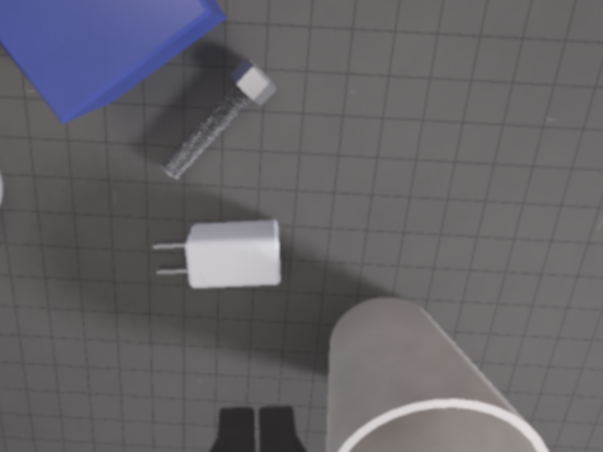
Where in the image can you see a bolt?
[222, 116]

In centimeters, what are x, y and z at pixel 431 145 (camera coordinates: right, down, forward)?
(5.7, -3.5, 24.2)

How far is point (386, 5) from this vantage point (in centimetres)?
22.1

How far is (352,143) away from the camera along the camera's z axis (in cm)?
23.9

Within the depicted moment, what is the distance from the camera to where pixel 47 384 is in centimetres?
27.3

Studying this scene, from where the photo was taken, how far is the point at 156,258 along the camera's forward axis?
0.827ft

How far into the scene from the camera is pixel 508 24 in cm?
22.7

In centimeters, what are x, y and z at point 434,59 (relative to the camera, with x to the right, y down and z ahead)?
(5.5, -6.9, 23.0)

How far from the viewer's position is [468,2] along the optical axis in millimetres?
223

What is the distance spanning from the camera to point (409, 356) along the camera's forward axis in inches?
8.02

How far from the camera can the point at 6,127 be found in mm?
227

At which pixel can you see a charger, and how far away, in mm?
[228,253], 224 mm
